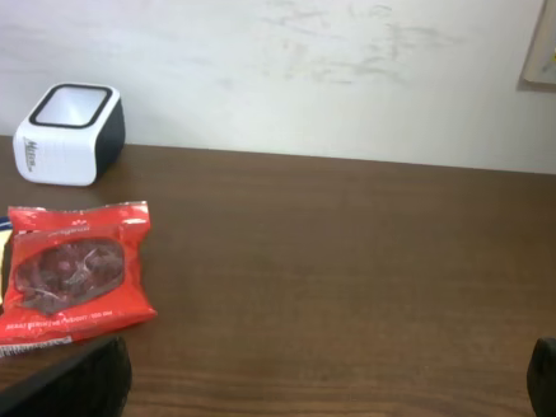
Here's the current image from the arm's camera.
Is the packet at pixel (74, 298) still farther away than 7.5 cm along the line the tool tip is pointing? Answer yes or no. Yes.
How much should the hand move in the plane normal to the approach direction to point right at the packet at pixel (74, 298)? Move 181 mm left and 109 mm down.
